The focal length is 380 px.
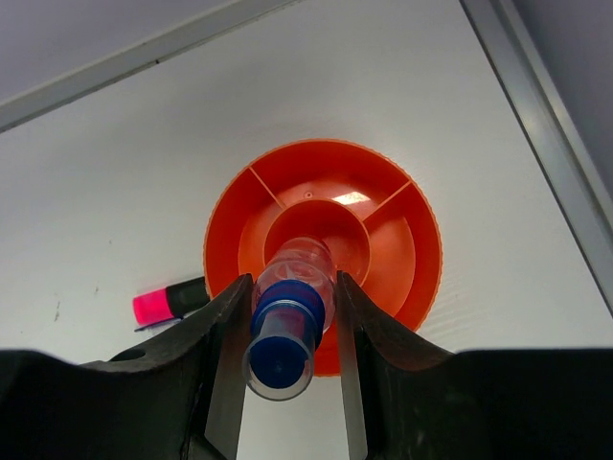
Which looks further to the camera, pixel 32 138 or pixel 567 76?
pixel 32 138

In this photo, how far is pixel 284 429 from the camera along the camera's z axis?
31.9 cm

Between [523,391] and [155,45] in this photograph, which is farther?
[155,45]

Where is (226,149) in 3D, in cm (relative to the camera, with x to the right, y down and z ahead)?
(-7.6, -7.7, 35.2)

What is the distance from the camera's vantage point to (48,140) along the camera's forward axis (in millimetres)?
370

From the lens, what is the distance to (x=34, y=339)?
13.71 inches

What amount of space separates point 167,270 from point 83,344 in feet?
0.337

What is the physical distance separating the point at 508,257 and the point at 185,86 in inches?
13.11

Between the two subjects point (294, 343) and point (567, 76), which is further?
point (567, 76)

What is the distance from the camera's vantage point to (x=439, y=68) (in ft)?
1.125

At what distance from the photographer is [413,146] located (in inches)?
13.26

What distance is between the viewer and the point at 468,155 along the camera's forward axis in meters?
0.332

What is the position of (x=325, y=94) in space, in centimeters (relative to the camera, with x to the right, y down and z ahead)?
(1.6, -12.8, 34.9)

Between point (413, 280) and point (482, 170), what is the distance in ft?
0.475

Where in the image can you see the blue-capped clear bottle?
(287, 321)

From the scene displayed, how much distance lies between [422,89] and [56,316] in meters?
0.398

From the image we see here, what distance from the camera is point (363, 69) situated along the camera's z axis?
349 millimetres

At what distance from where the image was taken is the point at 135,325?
341 millimetres
